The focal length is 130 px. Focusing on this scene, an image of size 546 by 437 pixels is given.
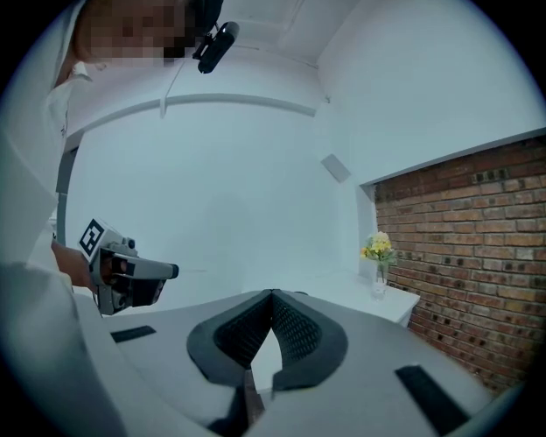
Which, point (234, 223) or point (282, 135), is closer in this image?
point (234, 223)

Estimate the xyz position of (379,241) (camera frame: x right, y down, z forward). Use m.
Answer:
(0.465, 0.098, 0.481)

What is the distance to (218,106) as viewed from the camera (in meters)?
0.791

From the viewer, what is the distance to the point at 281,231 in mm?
832

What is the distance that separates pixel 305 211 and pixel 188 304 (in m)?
0.968

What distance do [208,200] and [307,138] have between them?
2.862 feet

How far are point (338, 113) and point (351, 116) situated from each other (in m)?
0.149

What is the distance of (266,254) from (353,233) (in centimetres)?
62.3

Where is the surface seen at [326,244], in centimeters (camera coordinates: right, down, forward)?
(39.1, 19.0, 91.0)

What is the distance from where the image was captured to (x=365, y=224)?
32.46 inches

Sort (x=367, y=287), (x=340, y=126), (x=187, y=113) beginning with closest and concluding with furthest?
(x=367, y=287) < (x=187, y=113) < (x=340, y=126)

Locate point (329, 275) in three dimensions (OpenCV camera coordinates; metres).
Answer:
(0.404, 0.406, 0.857)

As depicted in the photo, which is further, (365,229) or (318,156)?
(318,156)

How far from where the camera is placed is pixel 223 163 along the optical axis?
0.774 meters

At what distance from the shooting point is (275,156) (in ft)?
2.845

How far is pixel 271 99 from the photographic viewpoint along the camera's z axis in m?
0.843

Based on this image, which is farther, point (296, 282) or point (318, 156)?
point (318, 156)

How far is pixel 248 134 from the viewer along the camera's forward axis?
2.730ft

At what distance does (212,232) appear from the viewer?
725 mm

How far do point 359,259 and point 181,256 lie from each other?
1.138 m

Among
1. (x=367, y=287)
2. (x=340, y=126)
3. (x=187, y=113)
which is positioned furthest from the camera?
(x=340, y=126)

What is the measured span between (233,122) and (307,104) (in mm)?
654

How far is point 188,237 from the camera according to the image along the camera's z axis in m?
0.686
